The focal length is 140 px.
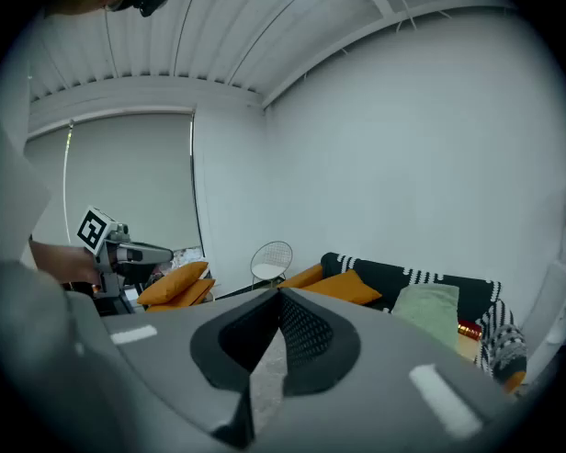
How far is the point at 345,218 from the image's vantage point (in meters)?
1.40

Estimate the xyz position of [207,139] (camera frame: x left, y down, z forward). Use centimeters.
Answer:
(100.4, -114.7, 151.2)

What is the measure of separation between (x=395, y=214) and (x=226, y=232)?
194.9 cm

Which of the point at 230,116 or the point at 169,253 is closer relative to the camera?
the point at 169,253

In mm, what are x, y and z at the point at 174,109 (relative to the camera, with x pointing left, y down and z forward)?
(1461, -1545, 1214)

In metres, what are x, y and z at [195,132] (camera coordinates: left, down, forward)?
(1.142, -1.208, 1.410)

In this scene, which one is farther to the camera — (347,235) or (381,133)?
(347,235)

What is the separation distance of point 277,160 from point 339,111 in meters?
1.13

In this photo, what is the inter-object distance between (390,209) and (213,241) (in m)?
2.04

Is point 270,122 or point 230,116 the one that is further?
point 270,122

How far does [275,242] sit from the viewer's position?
211.6 centimetres

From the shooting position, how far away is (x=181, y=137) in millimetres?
1428

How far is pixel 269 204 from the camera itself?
7.024 ft

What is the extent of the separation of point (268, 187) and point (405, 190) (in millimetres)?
1745

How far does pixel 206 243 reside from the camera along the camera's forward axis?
170.4 cm

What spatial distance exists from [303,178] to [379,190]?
3.035 ft

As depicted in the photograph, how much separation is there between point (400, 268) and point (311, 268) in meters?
0.89

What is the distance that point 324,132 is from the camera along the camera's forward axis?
1.37m

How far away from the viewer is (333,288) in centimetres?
109.3

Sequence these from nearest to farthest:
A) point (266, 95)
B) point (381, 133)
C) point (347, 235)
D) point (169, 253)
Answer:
point (169, 253) → point (381, 133) → point (347, 235) → point (266, 95)

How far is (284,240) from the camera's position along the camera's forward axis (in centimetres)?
221.7

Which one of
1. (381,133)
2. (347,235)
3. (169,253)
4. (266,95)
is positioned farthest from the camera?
(266,95)

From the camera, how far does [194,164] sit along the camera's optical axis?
1492mm
